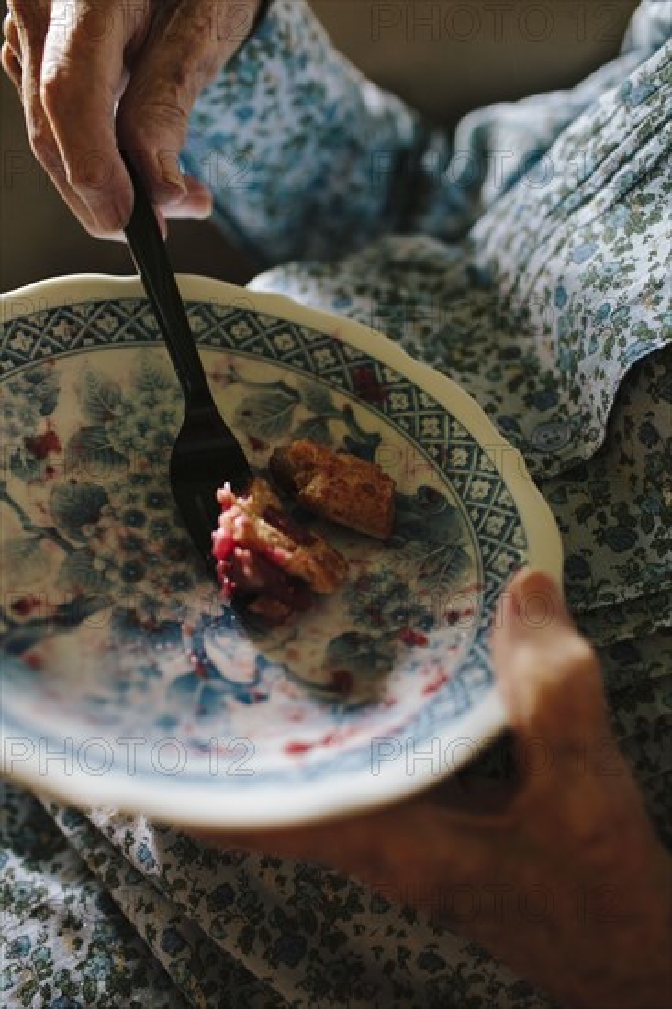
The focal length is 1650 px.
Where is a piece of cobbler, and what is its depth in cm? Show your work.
Position in the image: (270, 556)
Edge pixels: (217, 492), (311, 600)
Size in the image = √((311 − 217)² + (600 − 492)²) = 143 px
Physical size ≈ 4.2 cm
Distance from the camera = focal length × physical size ÷ size in the image = 1650 × 4.2 ÷ 143 = 48.5 cm
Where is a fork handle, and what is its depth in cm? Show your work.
Position in the image: (164, 292)
Edge pixels: (122, 153), (199, 402)
Size in the image = √((199 − 122)² + (402 − 153)²) = 261 px
Physical size ≈ 8.5 cm
Distance from the camera = focal length × physical size ÷ size in the image = 1650 × 8.5 ÷ 261 = 53.7 cm
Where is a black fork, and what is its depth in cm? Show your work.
Position in the image: (202, 417)
Edge pixels: (125, 156), (213, 564)
Size in the image = √((213 − 125)² + (564 − 156)²) = 417 px
Physical size ≈ 13.5 cm
Distance from the camera = focal length × physical size ÷ size in the image = 1650 × 13.5 ÷ 417 = 53.4 cm
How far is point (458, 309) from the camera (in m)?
0.650
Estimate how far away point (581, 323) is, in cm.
57.5
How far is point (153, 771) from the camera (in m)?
0.430
